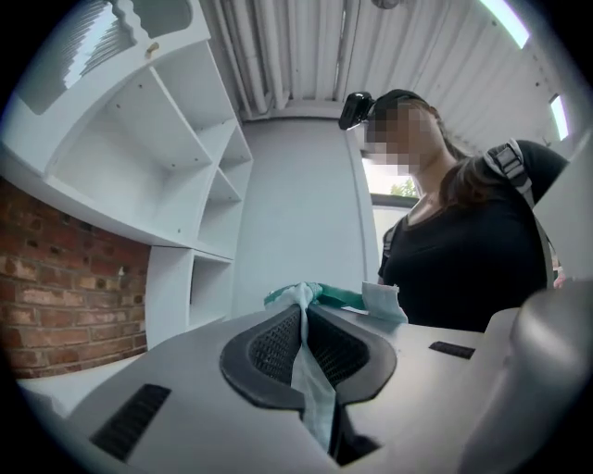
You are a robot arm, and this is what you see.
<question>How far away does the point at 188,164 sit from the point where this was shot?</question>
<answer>The point at 188,164 is at a depth of 43.2 cm.</answer>
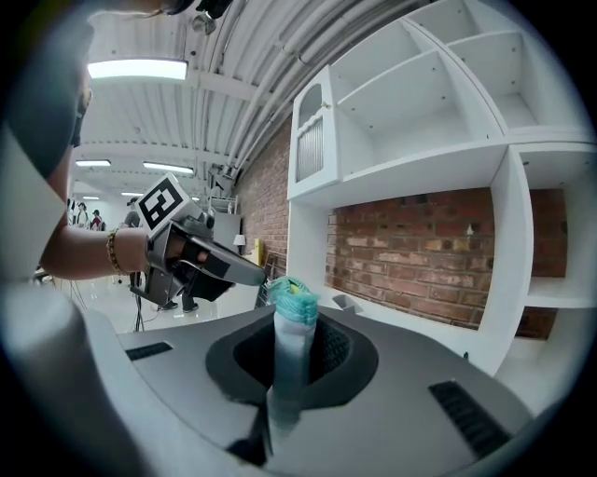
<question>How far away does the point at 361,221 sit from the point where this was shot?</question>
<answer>The point at 361,221 is at a depth of 66.3 cm.</answer>
